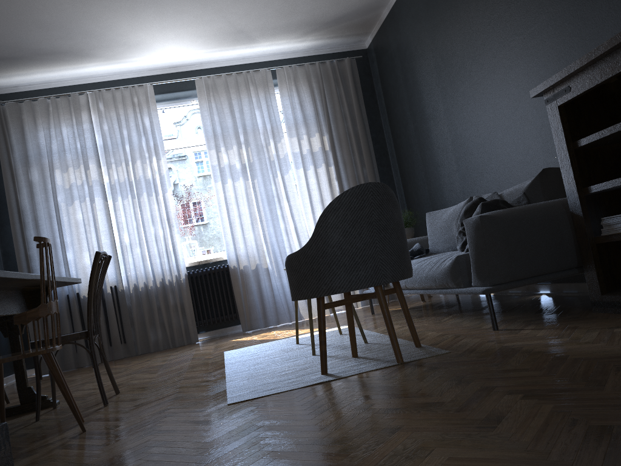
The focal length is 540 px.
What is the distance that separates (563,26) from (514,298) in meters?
1.84

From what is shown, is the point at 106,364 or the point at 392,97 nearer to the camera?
the point at 106,364

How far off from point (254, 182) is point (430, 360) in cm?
381

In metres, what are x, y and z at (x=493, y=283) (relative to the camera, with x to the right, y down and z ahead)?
(0.93, 0.21, 2.72)

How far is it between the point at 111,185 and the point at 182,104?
130cm

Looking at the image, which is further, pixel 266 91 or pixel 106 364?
pixel 266 91

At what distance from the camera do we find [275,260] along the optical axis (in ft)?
18.8

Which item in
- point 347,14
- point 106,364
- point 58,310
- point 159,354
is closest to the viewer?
point 58,310

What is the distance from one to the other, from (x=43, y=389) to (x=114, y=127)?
9.11 feet

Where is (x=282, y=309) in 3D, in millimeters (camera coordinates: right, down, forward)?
(-300, 718, 5717)

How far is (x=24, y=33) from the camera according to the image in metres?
4.68

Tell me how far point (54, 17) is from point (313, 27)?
2478 millimetres

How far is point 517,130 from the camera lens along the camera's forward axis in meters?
3.74

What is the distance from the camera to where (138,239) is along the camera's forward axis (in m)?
5.55

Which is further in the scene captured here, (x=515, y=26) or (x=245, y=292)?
(x=245, y=292)

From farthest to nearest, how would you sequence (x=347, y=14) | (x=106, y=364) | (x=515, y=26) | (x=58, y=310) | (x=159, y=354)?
(x=347, y=14), (x=159, y=354), (x=515, y=26), (x=106, y=364), (x=58, y=310)

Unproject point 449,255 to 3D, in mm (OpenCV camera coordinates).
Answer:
(855, 87, 3318)

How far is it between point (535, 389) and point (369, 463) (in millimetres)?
618

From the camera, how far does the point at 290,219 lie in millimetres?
5831

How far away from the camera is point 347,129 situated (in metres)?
6.04

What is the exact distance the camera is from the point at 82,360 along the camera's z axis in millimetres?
5347

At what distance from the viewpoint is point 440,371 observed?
206cm

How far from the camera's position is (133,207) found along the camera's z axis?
557 cm
